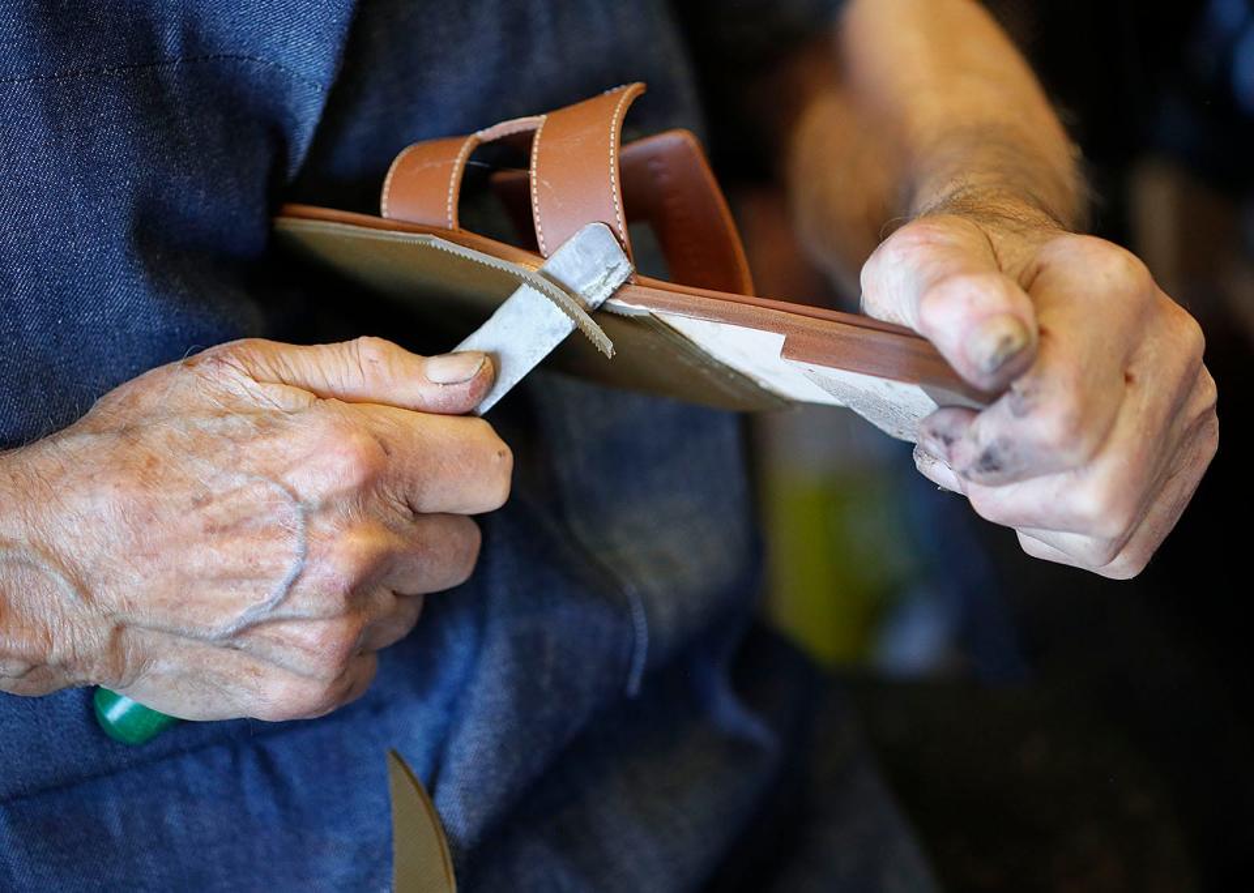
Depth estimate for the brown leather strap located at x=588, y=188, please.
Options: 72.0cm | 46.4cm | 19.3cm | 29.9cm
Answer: 46.4cm
